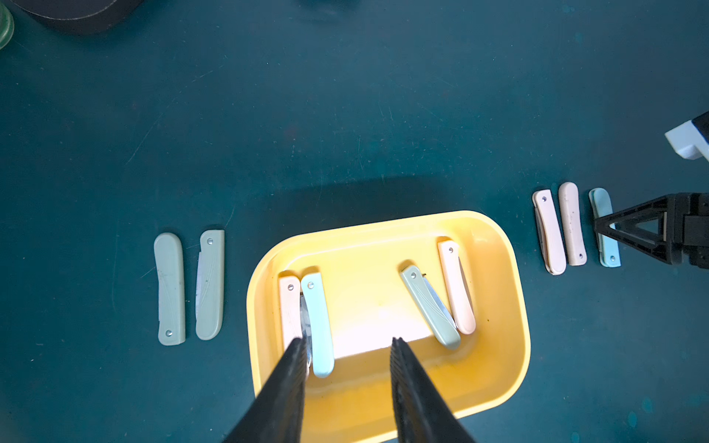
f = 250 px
What's the distance to pixel (123, 229) from the camera position? Use cm. No need to be exact.
=> 24 cm
How far does the camera sit from pixel (175, 289)? Use cm. No need to be exact.
=> 24 cm
Which is farther away in this picture, pixel (630, 296) or pixel (191, 332)?
=> pixel (630, 296)
Taking 55 cm as the threshold, is pixel (68, 230) beyond it from the camera?
=> no
